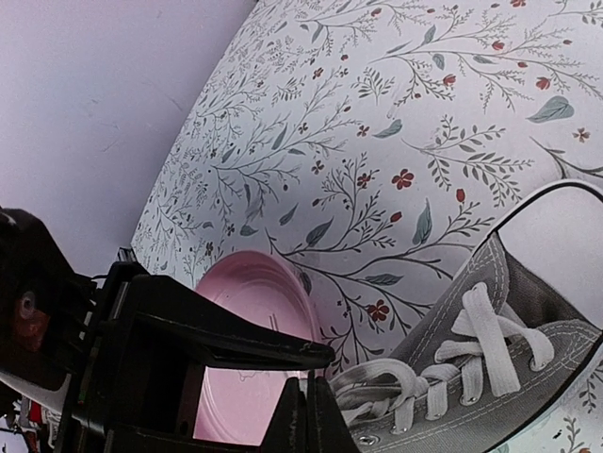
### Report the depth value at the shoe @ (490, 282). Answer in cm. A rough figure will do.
12cm.

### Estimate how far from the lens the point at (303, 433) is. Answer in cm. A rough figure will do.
6cm.

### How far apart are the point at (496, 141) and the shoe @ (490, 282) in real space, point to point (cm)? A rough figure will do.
11cm.

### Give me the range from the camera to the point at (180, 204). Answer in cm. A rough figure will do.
50cm.

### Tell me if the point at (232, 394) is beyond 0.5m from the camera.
Nope.

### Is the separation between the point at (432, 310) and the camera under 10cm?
Nope.

